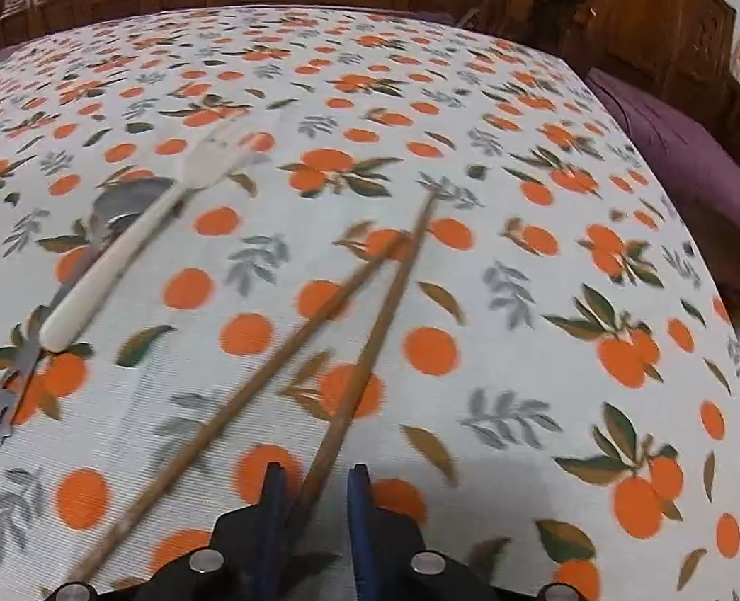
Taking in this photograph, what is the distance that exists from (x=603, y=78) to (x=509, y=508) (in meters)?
1.11

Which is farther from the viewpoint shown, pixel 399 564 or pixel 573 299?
pixel 573 299

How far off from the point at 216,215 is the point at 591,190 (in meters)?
0.24

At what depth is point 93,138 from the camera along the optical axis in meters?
0.24

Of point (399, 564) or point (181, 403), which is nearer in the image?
point (399, 564)

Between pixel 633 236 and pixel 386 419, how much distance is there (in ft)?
0.69

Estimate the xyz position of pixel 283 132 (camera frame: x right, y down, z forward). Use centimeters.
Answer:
(-5.0, -10.5, 25.2)

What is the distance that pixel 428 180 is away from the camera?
23.4 cm

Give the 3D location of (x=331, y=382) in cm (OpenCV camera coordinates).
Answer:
(-1.3, 2.8, 14.7)

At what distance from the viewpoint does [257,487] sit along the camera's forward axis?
12.0 cm

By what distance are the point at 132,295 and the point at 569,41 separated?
2.694 ft

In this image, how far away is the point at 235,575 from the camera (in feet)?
0.22

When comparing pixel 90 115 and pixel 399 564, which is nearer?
pixel 399 564

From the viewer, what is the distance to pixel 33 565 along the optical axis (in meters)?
0.09

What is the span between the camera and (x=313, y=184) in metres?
0.22

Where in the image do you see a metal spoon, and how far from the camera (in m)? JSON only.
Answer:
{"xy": [25, 359], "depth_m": 0.133}

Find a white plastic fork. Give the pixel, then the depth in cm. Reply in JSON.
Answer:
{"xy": [136, 248], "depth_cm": 17.6}

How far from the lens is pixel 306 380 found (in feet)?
0.48

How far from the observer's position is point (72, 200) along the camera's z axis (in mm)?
198
